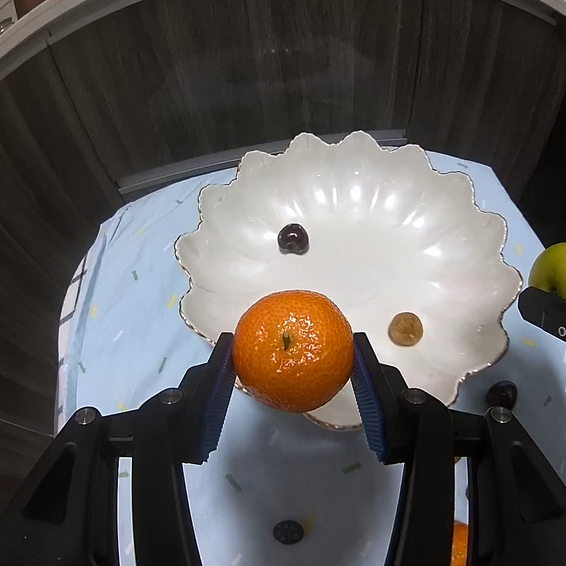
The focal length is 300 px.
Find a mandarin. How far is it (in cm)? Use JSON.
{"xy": [292, 349], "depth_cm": 9.4}
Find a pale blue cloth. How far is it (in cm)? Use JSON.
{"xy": [124, 323], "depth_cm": 26.6}
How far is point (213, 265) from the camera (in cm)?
25.6
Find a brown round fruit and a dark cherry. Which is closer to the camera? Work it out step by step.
Brown round fruit: pixel (405, 330), depth ≈ 22.0 cm
Dark cherry: pixel (292, 238), depth ≈ 28.3 cm
Comparison: 22.0 < 28.3
Closer: brown round fruit
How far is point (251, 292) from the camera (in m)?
0.270
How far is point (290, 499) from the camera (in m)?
0.173
